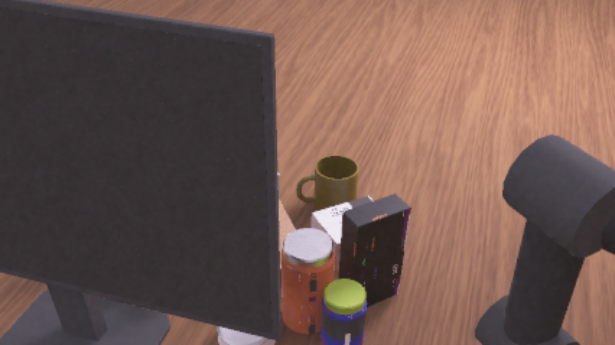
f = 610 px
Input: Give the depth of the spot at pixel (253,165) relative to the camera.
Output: About 23.0 inches
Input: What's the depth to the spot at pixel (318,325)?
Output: About 34.4 inches
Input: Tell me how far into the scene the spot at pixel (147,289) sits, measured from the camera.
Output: About 29.2 inches
